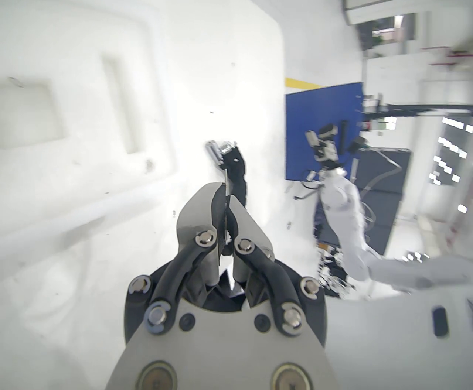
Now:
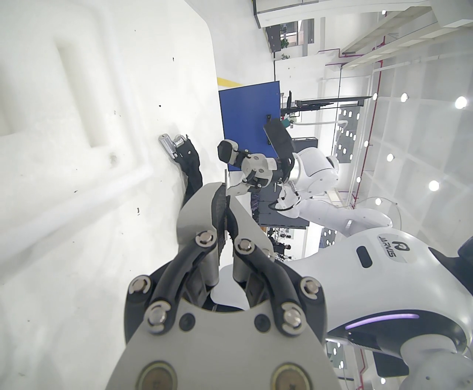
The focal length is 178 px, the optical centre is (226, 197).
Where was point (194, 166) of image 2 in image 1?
[239, 174]
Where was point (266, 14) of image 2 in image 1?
[358, 10]
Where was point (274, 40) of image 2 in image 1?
[366, 38]
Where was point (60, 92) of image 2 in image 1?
[103, 103]
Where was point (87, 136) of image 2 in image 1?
[126, 143]
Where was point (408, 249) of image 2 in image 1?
out of view
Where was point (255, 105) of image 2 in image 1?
[328, 109]
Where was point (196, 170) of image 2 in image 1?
[241, 178]
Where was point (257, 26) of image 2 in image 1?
[345, 23]
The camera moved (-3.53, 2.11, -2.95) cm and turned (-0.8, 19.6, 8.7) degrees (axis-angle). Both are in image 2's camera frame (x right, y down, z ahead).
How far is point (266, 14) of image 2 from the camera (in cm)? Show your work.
In image 1: (358, 10)
Lens distortion: too large to triangulate
Estimated depth ≈ 418.2 cm
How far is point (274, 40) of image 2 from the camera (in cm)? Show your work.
In image 1: (366, 38)
Lens distortion: too large to triangulate
Estimated depth ≈ 553.4 cm
